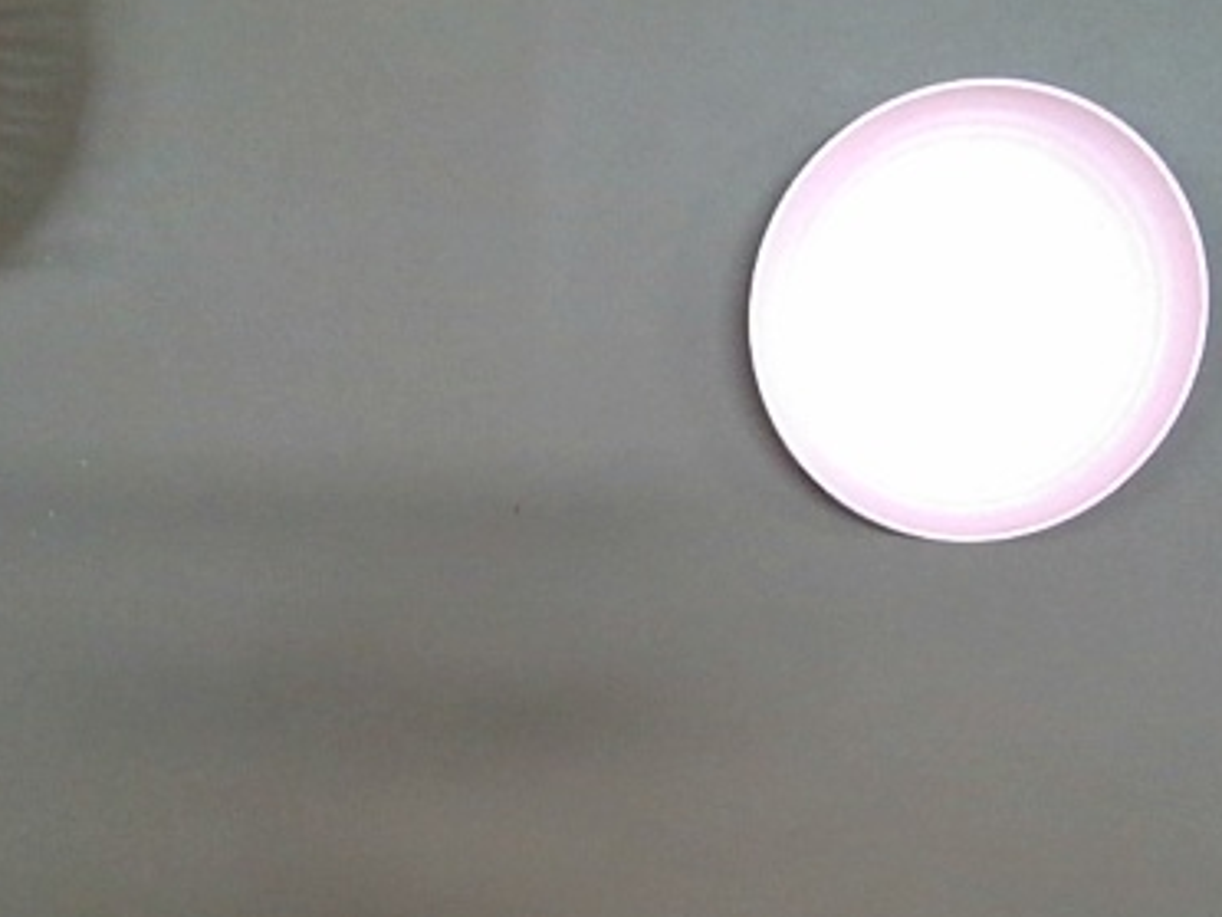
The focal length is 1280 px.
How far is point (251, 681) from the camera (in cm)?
63.2
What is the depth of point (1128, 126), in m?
0.55
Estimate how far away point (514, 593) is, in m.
0.61
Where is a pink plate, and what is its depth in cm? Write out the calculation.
Position in the image: (977, 300)
Edge pixels: (978, 80), (978, 540)
Apparent size = 540 − 80 = 460 px
Actual size ≈ 19.7 cm
Distance = focal length × actual size ÷ apparent size = 1280 × 19.7 ÷ 460 = 54.8 cm
